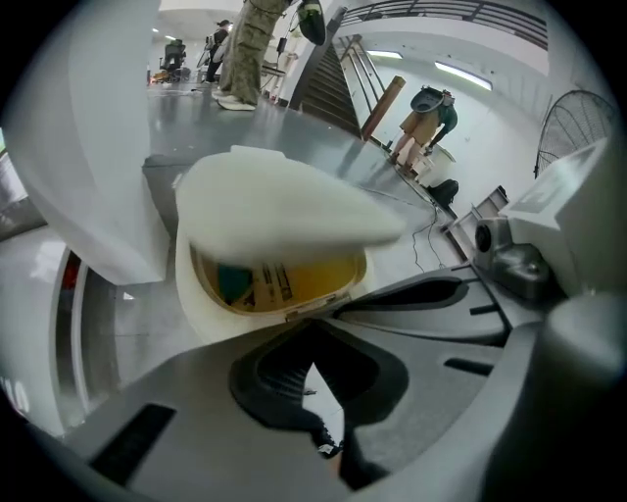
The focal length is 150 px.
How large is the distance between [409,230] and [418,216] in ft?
0.64

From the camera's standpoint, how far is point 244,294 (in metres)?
0.35

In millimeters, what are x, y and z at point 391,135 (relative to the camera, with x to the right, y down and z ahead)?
(2037, -2815, 2911)

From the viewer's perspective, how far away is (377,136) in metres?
3.25

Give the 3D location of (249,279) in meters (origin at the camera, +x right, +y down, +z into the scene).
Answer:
(-0.166, 0.089, 0.375)

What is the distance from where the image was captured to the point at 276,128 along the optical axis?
71.1cm

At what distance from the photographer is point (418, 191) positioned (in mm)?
1427

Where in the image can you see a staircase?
(337, 84)

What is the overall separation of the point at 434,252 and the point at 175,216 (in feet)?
6.68

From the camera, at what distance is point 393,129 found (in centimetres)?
280.2

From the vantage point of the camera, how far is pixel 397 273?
0.88 metres

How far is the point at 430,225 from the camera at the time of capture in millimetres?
1382

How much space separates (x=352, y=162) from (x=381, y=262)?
2.172 ft

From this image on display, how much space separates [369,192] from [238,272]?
634 millimetres

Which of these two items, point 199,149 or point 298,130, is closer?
point 199,149

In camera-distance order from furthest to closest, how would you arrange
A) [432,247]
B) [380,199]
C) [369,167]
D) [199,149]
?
[432,247] → [369,167] → [380,199] → [199,149]

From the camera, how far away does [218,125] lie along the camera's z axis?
49.2 cm

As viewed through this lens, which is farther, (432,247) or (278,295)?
(432,247)
